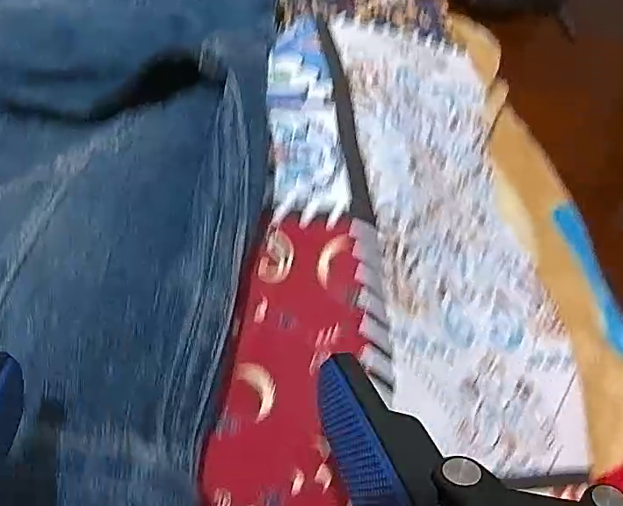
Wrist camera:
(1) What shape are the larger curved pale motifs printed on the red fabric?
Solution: They are crescents, like a moon.
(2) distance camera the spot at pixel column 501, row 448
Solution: 16.8 cm
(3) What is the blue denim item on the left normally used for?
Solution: Wearing as clothing
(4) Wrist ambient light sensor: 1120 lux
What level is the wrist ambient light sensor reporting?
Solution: The wrist ambient light sensor is reporting 1120 lux.
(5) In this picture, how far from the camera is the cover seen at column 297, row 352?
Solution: 15.8 cm
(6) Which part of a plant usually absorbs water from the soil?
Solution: The roots
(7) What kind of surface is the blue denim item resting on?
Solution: It is resting on a patchwork fabric with several different printed patterns.
